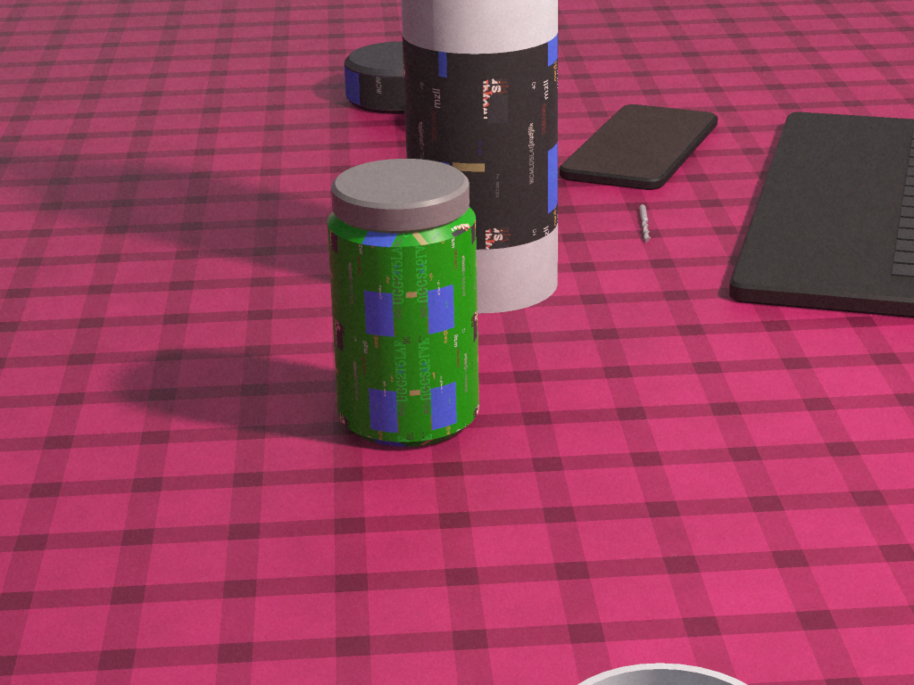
Operator: Give the depth of the phone at (639,147) relative to the camera. Answer in centimetres. Digits only.
Robot: 130.2
Operator: Checking: how far is the jar at (404,301) from my camera right now in centimetres? Digits only.
Robot: 88.5
Operator: what depth is point (903,193) at
Answer in centimetres. Digits only.
Robot: 119.7
